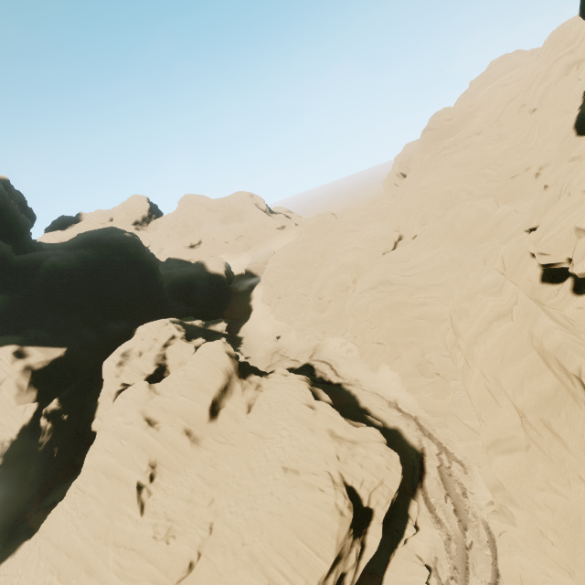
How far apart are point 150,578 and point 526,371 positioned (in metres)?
19.6

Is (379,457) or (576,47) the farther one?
(576,47)

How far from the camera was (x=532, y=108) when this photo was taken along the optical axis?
32.3 metres

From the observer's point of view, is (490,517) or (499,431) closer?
(499,431)

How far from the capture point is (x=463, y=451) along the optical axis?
22.6 m

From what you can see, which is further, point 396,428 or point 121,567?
point 396,428

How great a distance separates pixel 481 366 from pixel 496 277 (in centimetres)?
350

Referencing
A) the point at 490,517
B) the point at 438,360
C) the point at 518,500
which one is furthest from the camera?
the point at 438,360

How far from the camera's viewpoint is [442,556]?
1881 centimetres

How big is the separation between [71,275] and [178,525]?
47981 millimetres

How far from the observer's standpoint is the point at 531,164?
102 ft

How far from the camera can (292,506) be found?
54.8 feet

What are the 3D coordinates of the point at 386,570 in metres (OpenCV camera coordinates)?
(6.04, 17.95, 18.86)

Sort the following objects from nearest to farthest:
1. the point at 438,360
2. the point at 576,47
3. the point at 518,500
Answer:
the point at 518,500 < the point at 438,360 < the point at 576,47

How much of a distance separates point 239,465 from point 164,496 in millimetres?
4880

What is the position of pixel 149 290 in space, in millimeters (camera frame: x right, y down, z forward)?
(-27479, -439, 56188)

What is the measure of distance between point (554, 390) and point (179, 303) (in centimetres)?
6421

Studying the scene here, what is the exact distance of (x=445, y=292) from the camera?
28703 mm

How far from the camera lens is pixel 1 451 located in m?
31.0

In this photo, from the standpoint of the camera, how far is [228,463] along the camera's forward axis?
20.8 meters

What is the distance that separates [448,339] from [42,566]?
28.1 m

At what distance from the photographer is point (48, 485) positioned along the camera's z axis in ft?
118

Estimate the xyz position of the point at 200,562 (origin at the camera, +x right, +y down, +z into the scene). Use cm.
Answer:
(-482, 1418, 1535)
